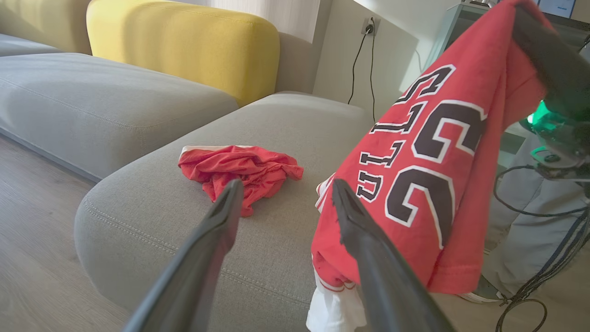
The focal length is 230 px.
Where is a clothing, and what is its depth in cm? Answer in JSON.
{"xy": [212, 165], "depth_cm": 36.6}
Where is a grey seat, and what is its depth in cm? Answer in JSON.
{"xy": [144, 208], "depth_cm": 37.7}
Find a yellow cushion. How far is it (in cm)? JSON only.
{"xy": [209, 45], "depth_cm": 101.9}
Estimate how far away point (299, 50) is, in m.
1.206
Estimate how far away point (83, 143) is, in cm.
68.4
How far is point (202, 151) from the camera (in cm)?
39.4
